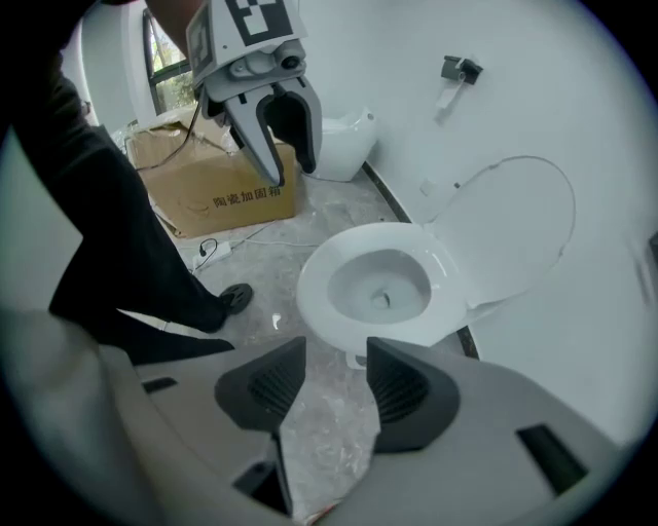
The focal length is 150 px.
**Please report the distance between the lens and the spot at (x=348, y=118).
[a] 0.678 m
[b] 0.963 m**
b

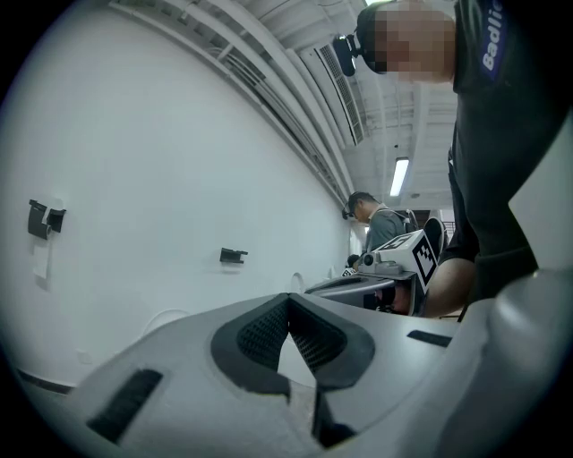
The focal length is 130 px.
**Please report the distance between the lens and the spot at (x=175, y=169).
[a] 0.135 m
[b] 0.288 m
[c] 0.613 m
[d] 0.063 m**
c

